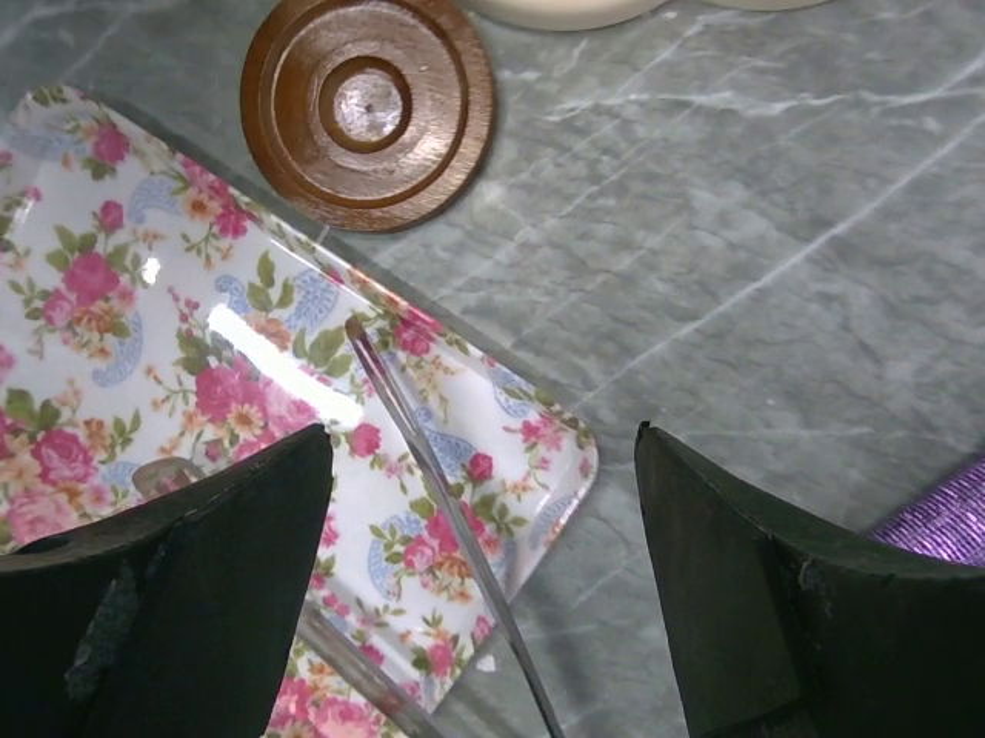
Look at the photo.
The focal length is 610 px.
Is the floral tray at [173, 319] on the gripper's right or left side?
My answer: left.
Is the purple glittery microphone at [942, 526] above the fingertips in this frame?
No.
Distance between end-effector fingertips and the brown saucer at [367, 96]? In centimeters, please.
Distance is 18.8 cm.
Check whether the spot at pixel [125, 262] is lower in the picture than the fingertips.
No.
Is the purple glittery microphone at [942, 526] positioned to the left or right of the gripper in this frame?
Right, as far as I can tell.
